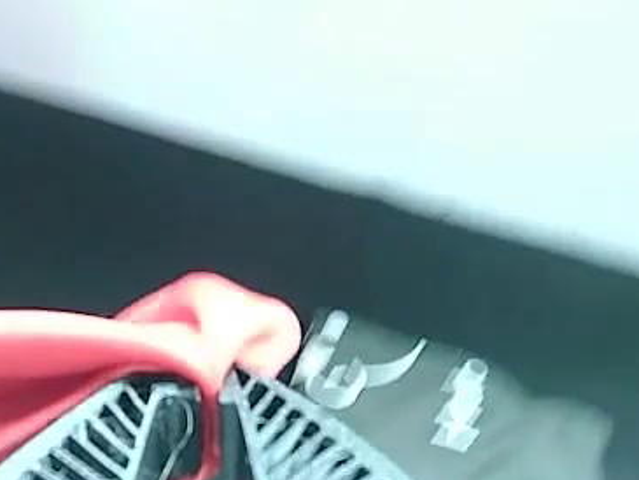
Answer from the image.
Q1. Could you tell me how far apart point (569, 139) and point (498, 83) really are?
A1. 2.6 inches

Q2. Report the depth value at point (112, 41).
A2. 20.6 inches

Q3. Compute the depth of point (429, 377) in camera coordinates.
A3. 19.2 inches

